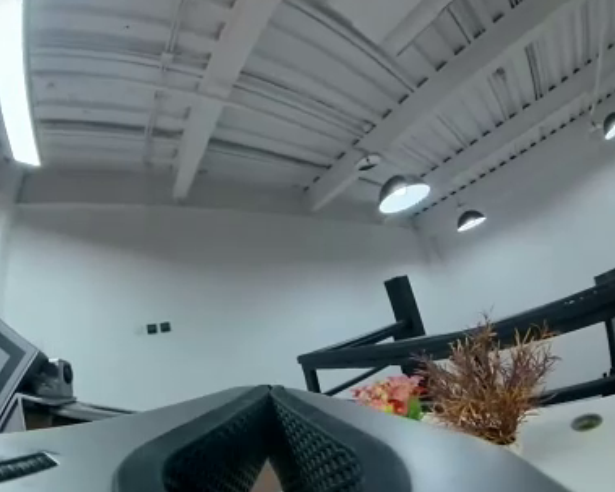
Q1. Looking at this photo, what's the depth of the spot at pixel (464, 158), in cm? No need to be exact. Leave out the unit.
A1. 443

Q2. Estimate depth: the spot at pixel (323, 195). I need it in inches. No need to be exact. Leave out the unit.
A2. 161

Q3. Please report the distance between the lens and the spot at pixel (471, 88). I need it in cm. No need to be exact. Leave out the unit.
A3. 297

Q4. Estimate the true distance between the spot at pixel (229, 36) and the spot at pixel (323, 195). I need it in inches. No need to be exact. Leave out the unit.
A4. 109

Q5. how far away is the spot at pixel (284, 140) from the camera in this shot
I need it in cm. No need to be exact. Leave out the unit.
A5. 319

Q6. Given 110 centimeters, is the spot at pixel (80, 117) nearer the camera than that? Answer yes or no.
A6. no

